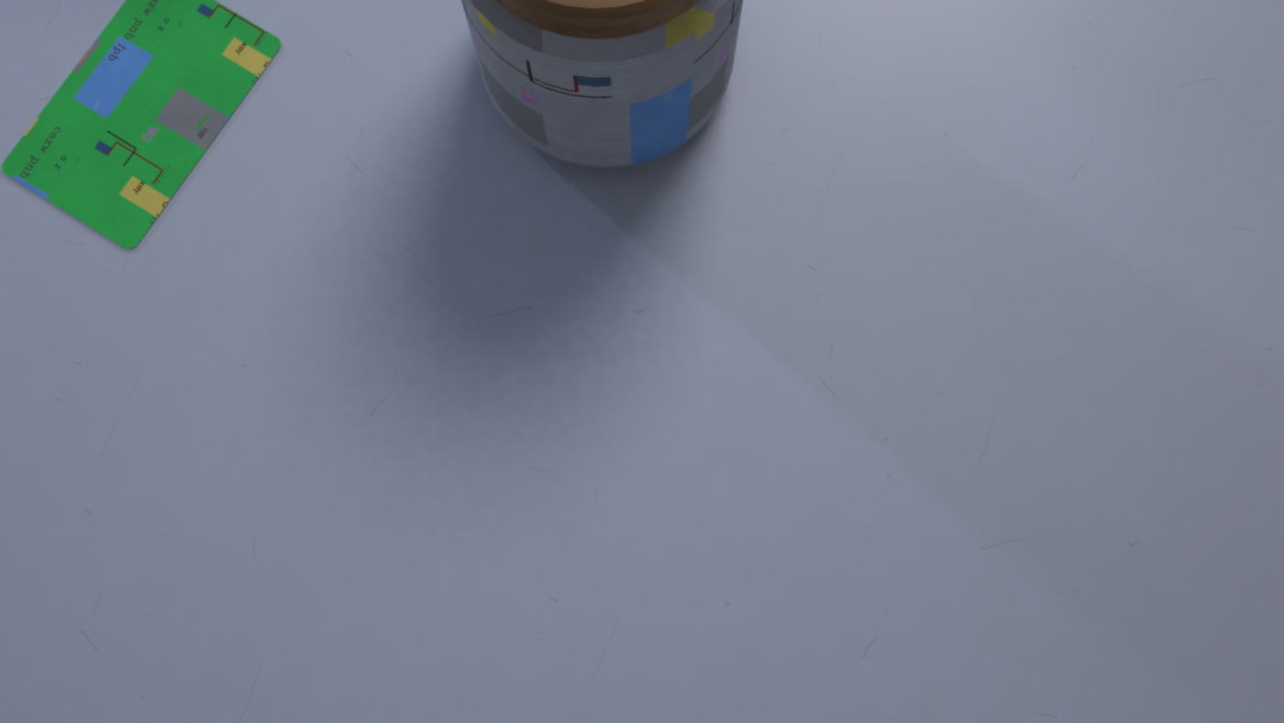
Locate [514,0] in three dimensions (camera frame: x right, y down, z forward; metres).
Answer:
(-0.032, -0.092, 0.335)

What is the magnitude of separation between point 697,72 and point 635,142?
0.037m

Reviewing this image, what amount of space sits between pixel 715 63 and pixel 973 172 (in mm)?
100

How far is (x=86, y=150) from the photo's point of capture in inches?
17.04

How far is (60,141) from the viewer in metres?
0.433

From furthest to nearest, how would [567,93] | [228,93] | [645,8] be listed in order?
[228,93] → [567,93] → [645,8]

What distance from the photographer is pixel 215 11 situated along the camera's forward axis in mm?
443

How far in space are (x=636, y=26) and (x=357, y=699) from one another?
0.700 feet

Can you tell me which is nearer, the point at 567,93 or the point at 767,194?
the point at 567,93

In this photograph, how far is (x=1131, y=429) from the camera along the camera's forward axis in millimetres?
414

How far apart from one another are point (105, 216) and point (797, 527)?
0.798 feet

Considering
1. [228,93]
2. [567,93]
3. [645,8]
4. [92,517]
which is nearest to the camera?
[645,8]

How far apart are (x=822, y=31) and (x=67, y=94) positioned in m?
0.251

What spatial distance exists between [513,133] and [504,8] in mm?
89

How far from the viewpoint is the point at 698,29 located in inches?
13.85

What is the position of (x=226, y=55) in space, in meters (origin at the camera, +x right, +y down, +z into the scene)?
(-0.138, -0.102, 0.440)

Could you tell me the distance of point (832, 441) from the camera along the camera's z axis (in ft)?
1.355

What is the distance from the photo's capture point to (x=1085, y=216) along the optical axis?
0.428 m

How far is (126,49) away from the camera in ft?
1.444

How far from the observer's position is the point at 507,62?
371 millimetres

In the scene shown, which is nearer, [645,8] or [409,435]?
[645,8]

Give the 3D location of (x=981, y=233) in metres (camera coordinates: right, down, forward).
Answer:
(0.110, -0.041, 0.427)

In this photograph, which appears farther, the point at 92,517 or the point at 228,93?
the point at 228,93
